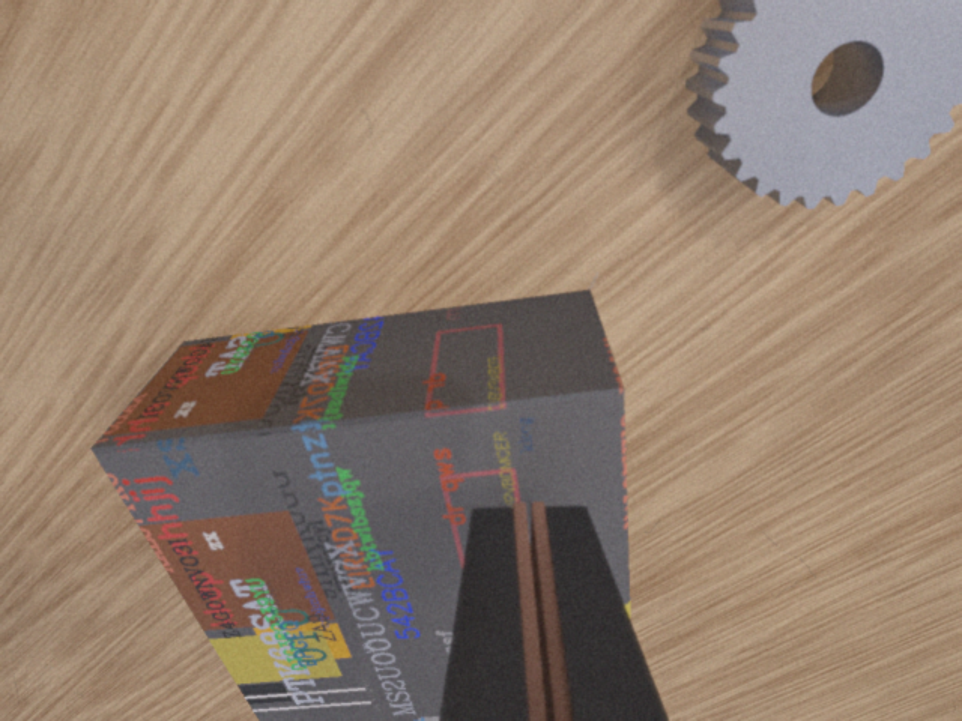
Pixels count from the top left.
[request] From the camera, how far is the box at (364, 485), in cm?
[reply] 10.6 cm
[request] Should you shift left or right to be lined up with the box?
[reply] left
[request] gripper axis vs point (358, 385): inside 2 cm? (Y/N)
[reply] N
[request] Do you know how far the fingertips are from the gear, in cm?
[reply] 8.8 cm
